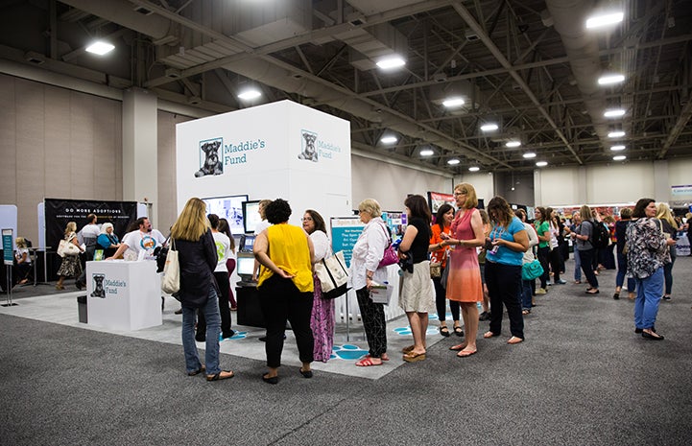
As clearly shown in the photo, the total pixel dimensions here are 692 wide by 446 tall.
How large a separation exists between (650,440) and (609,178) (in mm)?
26400

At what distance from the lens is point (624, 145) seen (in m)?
20.3

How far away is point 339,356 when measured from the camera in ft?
13.8

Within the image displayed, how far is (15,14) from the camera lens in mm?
9875

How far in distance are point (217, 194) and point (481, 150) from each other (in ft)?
56.3

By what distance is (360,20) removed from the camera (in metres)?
7.72

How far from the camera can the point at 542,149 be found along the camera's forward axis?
22453mm

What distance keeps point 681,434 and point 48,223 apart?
10.8 m

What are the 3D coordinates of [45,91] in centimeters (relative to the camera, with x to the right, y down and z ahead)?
(-671, -294, 1046)

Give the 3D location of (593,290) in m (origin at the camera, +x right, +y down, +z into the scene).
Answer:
(3.99, 1.08, 7.55)

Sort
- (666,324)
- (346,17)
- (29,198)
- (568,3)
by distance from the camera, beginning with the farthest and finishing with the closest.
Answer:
(29,198) > (346,17) > (568,3) > (666,324)

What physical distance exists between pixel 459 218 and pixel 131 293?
3.81 m

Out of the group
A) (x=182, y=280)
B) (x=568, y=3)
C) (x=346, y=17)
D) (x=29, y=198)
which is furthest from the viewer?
(x=29, y=198)

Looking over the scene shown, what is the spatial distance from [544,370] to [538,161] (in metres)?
23.7

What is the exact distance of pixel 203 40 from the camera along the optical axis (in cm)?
888

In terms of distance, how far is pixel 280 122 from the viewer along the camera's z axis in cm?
677

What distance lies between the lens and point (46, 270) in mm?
10367

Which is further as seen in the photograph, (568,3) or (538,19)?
(538,19)

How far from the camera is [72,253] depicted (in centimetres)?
940

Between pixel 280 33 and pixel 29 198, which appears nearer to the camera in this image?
pixel 280 33

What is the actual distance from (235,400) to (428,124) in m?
15.6

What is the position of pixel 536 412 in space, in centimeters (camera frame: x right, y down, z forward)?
(114, 114, 281)

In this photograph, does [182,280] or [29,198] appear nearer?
[182,280]
